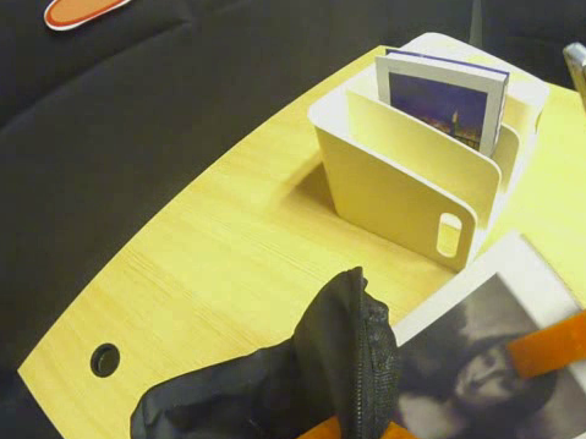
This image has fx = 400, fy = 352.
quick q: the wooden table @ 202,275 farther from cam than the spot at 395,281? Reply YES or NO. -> YES.
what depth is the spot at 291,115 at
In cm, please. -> Approximately 82.3 cm.
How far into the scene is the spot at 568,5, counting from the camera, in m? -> Looks like 0.786 m.
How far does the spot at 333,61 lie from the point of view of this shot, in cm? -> Around 85.4 cm.
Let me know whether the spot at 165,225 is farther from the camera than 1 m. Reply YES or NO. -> NO.
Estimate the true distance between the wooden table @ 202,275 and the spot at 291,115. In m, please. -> About 0.443 m, straight-line.
